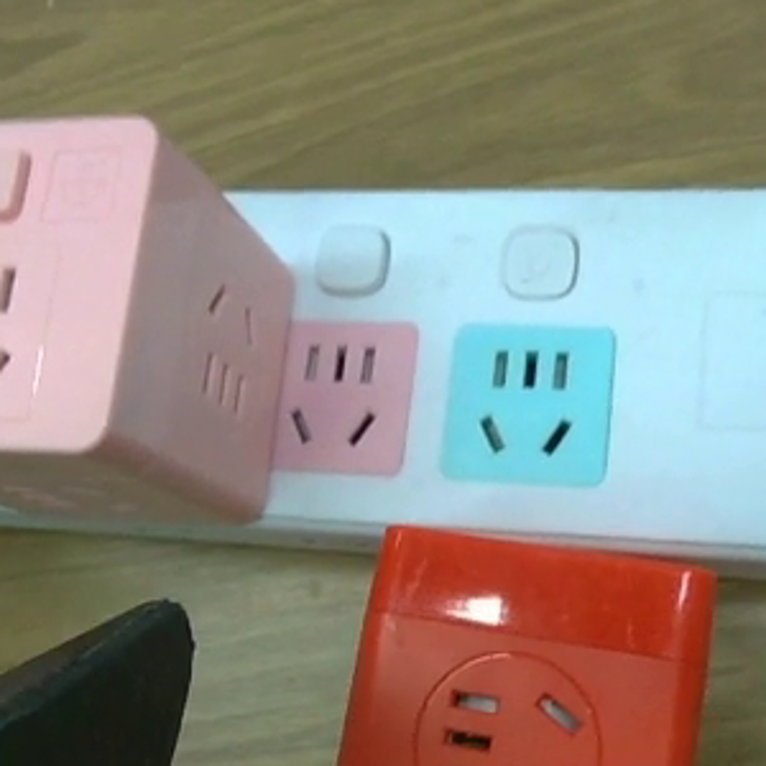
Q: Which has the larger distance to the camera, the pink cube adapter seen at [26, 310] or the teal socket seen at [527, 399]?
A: The teal socket
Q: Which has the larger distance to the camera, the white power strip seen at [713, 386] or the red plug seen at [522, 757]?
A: The white power strip
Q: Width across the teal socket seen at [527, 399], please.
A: 3.4 centimetres
